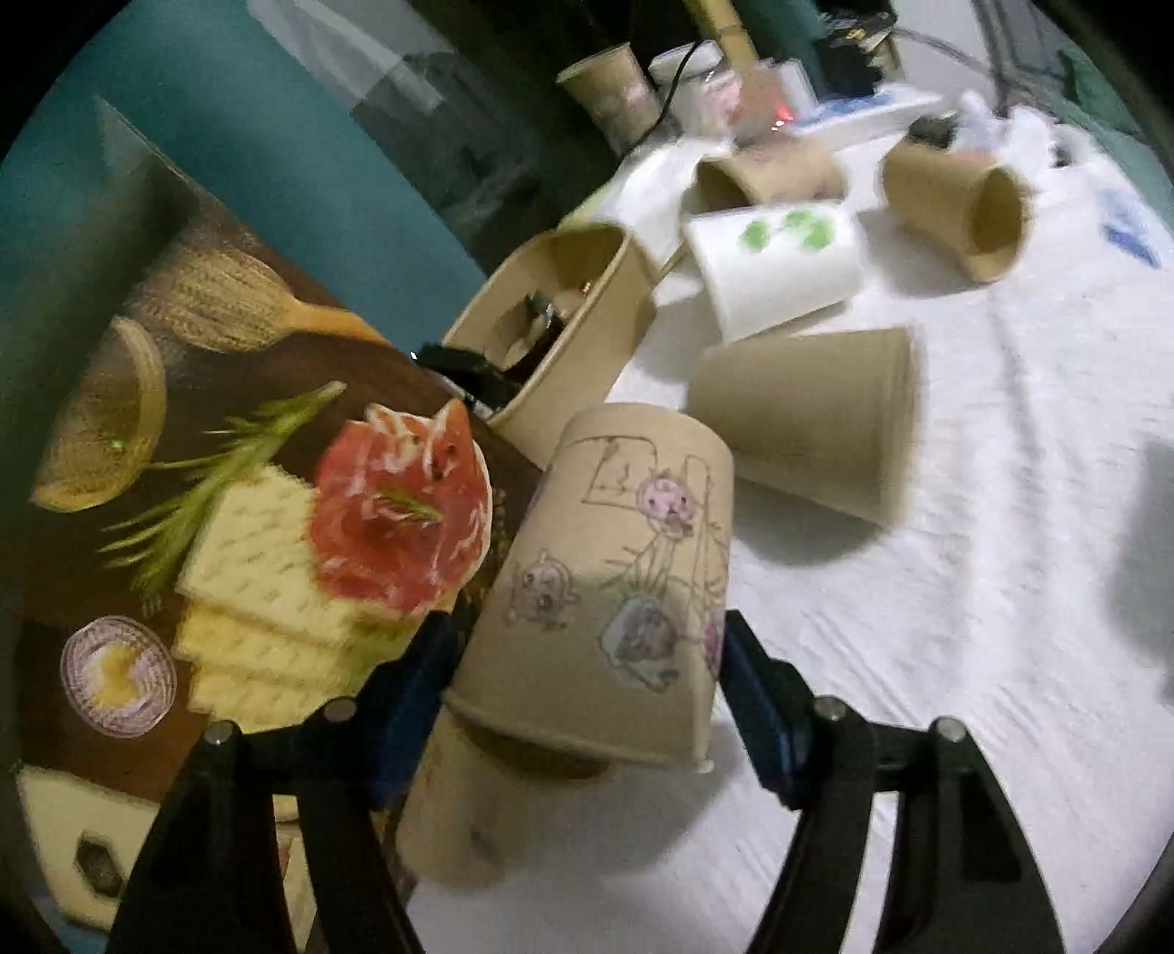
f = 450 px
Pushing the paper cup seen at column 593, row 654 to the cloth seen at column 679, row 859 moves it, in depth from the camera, farther
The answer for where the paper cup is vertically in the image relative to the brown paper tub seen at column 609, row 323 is down.
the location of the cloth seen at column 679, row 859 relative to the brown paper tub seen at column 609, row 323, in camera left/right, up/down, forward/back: 2 cm right, 25 cm down and 11 cm back
